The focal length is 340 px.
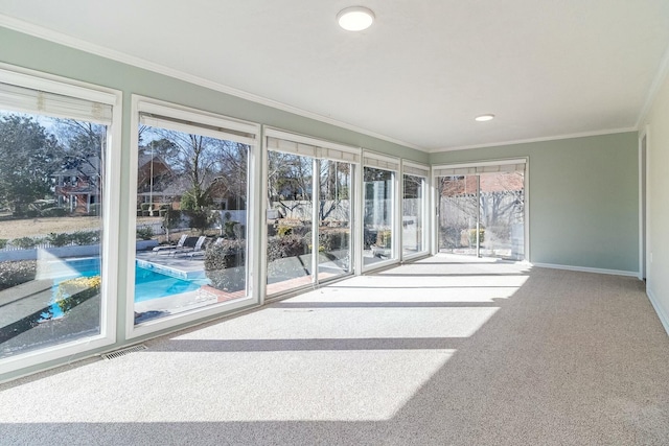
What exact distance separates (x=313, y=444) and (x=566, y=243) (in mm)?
6166

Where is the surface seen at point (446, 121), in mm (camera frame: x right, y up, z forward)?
(1673, 1510, 5137)

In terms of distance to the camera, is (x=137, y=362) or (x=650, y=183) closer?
(x=137, y=362)

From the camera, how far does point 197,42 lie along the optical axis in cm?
265

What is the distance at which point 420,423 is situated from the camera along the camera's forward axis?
185cm

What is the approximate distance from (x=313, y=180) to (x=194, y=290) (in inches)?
84.0

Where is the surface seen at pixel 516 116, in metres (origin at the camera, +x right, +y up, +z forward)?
(2.55, 1.49, 4.82)

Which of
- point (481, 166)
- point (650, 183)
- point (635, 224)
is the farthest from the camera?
point (481, 166)

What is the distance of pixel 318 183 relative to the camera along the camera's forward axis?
4.87 meters

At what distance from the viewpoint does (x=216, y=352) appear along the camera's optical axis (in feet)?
9.05

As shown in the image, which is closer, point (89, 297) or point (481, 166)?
point (89, 297)

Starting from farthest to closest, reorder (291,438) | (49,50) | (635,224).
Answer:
(635,224), (49,50), (291,438)

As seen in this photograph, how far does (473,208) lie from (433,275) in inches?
93.9

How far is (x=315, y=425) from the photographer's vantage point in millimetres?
1843

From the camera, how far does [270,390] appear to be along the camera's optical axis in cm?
220

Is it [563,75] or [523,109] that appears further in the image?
[523,109]

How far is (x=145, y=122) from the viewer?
299 centimetres

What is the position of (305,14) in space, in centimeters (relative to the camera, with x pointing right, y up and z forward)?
(-19, 139, 229)

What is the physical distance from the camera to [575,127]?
550 centimetres

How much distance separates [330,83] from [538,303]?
3.45 m

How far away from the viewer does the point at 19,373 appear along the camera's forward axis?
7.72 feet

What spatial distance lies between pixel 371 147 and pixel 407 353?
395 cm

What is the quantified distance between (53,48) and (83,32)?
0.24m
